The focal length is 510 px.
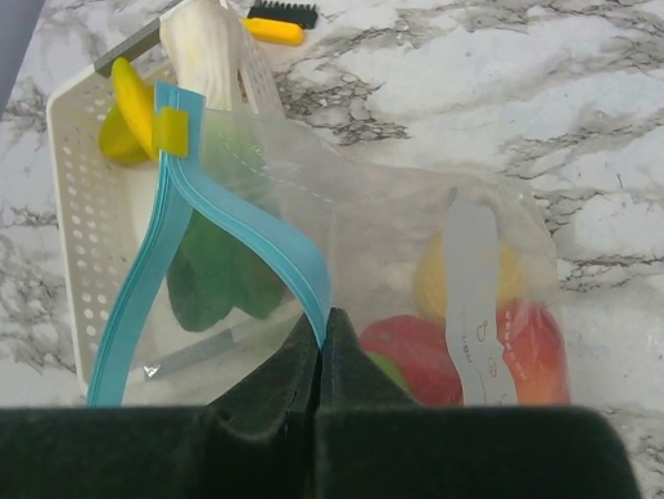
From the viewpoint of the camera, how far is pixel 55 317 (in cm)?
53.7

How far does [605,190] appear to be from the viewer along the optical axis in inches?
13.46

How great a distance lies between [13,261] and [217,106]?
1.289 feet

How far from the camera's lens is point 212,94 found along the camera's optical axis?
1.127 feet

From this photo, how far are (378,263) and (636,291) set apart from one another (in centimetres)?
17.7

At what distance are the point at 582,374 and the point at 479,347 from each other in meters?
0.103

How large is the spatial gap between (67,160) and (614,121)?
1.544ft

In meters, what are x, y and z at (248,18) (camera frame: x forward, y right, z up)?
(0.498, -0.082, 0.227)

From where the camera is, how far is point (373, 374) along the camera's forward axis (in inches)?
3.69

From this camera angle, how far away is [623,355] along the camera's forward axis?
31.7 centimetres

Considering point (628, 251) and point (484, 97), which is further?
point (484, 97)

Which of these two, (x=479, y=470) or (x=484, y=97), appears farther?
(x=484, y=97)

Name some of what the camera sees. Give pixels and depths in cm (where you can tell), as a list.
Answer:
- banana (126,116)
- yellow lemon (445,279): 31.3 cm
- yellow handle (279,32): 47.3 cm
- blue zipper (270,241)

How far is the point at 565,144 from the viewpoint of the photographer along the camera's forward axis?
0.359 meters

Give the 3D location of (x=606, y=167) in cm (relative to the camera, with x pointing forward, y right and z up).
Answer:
(34.5, 19.2, 5.7)

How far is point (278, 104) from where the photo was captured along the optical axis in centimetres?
45.6

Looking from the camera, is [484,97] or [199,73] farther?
[484,97]

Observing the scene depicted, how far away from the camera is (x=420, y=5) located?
43.4cm
